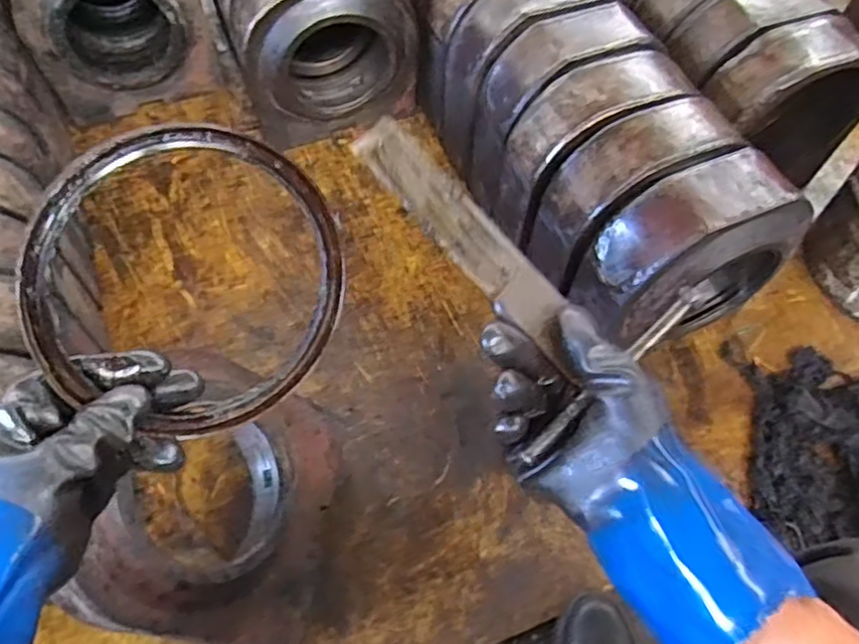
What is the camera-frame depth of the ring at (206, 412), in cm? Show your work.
Opposite edges: (16, 280), (344, 280)
Physical size across the view ~ 20.7 cm
Size in the image = 344 - 16 = 328 px
Focal length ~ 650 px
Distance = focal length * physical size / size in the image = 650 * 20.7 / 328 = 41.0 cm
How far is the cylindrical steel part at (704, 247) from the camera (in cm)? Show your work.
Opposite edges: (600, 328), (778, 172)
Physical size across the view ~ 30.9 cm
Size in the image = sqrt((778 - 600)**2 + (328 - 172)**2) = 237 px
Distance = focal length * physical size / size in the image = 650 * 30.9 / 237 = 84.7 cm
